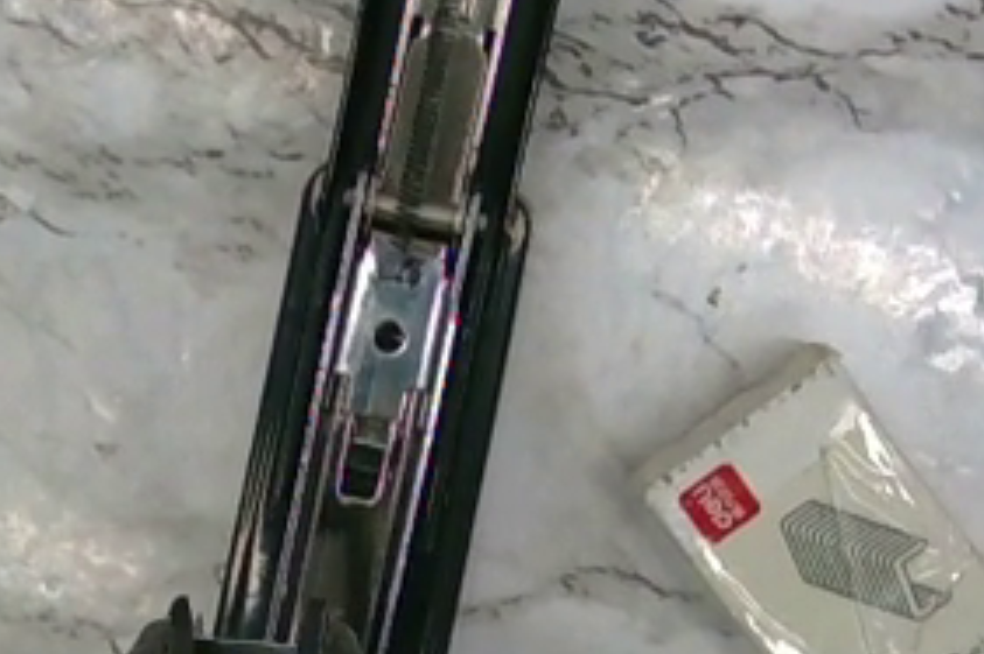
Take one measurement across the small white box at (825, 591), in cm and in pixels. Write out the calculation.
True size: about 2.9 cm
Edge pixels: (759, 640), (943, 507)
Size in pixels = sqrt((943 - 759)^2 + (640 - 507)^2) = 227 px
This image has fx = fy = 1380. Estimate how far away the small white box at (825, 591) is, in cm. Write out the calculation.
Depth = focal length * true size / size in pixels = 1380 * 2.9 / 227 = 17.6 cm
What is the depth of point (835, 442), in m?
0.178
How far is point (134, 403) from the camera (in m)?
0.203
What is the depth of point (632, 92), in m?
0.189
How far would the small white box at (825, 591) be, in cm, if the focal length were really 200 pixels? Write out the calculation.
Depth = focal length * true size / size in pixels = 200 * 2.9 / 227 = 2.6 cm
